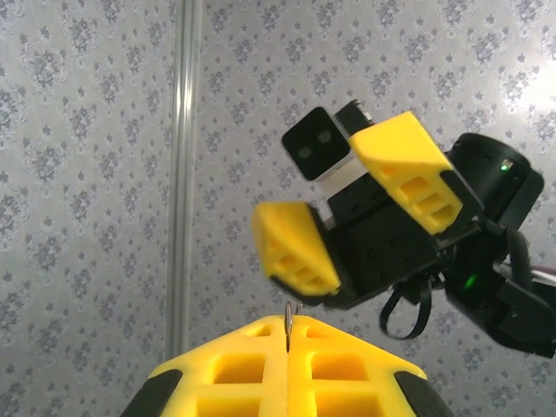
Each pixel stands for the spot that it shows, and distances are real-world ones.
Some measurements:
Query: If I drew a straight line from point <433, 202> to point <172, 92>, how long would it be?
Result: 71 centimetres
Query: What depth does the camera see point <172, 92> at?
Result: 74 centimetres
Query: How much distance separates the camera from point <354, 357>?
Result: 7 centimetres
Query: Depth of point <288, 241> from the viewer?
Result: 16 centimetres
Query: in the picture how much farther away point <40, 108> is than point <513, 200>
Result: 21 centimetres
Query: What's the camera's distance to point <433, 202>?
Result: 15 centimetres
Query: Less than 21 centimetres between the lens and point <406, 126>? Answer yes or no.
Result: Yes
